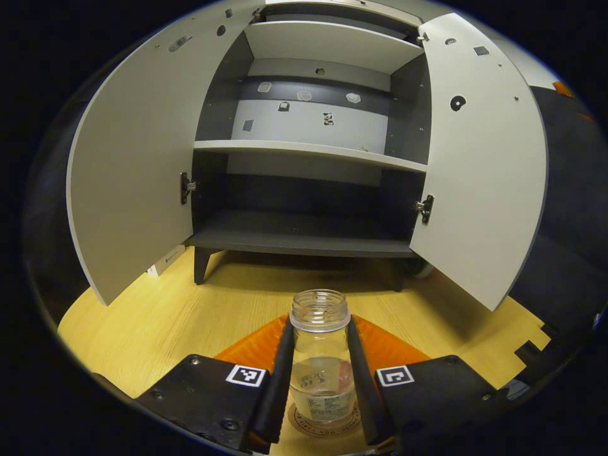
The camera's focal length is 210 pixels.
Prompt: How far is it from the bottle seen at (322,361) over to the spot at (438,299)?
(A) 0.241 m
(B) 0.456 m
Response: B

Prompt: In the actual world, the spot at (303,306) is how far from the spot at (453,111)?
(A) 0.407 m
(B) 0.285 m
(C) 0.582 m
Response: A

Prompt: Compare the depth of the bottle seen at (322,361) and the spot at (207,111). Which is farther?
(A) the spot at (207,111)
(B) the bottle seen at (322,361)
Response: A

